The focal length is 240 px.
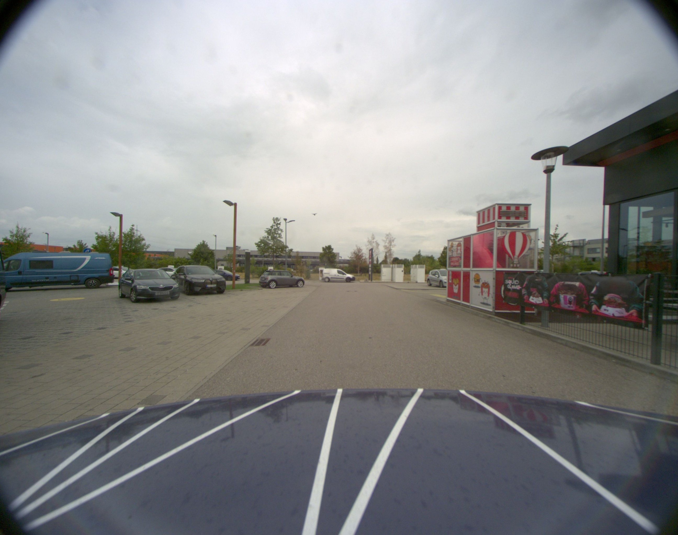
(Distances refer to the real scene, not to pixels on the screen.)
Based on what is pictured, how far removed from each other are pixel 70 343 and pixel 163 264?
36.4 m

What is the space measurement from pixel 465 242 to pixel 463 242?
0.14m

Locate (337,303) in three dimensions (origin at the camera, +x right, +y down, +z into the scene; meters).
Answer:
(-0.12, 1.59, 11.23)

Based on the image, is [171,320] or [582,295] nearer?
[582,295]

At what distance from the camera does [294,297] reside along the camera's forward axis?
14.0 m

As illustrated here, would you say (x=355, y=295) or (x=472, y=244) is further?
(x=355, y=295)

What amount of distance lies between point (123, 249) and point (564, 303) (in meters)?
28.0

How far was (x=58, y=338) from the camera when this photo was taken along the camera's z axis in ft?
18.6

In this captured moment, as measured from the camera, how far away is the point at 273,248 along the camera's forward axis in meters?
20.4

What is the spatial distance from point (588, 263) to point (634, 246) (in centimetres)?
6428

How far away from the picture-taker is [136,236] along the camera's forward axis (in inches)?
846

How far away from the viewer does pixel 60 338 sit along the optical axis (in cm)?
560

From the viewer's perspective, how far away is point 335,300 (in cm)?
1219

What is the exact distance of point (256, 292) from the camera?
15.7m

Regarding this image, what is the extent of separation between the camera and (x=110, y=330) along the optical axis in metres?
6.33

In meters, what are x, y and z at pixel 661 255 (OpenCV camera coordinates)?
(28.89, -1.37, 21.41)

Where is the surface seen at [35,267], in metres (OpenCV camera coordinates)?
(-19.61, -0.14, 15.32)

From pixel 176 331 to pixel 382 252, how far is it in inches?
1923

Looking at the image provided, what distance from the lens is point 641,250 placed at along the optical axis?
22326mm

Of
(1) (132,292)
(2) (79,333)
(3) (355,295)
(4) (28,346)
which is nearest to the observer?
(4) (28,346)

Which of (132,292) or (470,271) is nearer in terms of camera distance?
(470,271)

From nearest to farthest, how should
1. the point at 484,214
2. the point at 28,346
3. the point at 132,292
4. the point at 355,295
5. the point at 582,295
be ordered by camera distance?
the point at 582,295, the point at 28,346, the point at 484,214, the point at 132,292, the point at 355,295

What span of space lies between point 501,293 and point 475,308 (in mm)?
1112
